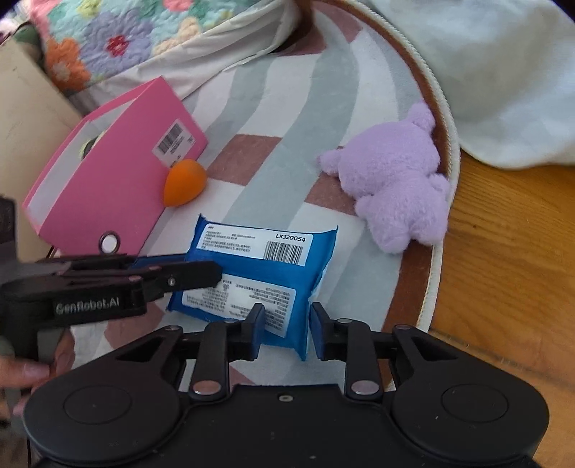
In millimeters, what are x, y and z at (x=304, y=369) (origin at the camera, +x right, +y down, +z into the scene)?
(12, 75, 156)

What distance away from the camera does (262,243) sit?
171 mm

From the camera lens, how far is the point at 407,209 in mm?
147

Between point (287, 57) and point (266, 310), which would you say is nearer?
point (266, 310)

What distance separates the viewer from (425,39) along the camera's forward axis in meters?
0.133

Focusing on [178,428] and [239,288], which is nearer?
[178,428]

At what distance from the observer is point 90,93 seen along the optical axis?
1.223 ft

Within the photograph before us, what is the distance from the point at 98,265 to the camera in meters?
0.170

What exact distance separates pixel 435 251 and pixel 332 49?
0.264 m

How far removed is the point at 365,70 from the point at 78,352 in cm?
44.7

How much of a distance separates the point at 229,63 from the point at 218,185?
0.745 feet

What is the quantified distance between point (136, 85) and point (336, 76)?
1.195ft

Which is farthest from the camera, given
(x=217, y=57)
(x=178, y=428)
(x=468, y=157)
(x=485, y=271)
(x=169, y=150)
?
(x=217, y=57)

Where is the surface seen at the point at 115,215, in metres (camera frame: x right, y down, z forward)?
(-0.166, -0.033, 0.223)

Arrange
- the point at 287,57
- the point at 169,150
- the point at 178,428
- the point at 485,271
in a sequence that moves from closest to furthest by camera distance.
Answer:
the point at 178,428 → the point at 485,271 → the point at 169,150 → the point at 287,57

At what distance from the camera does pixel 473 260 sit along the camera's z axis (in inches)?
5.92

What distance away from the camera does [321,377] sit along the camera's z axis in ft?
0.491

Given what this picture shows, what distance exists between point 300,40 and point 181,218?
0.285m

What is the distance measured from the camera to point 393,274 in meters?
0.163

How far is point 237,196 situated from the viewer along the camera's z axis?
244mm

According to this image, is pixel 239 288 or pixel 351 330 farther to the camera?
pixel 239 288

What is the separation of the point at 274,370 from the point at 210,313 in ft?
0.190

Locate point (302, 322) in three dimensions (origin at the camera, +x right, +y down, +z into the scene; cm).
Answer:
(0.9, 4.0, 14.4)
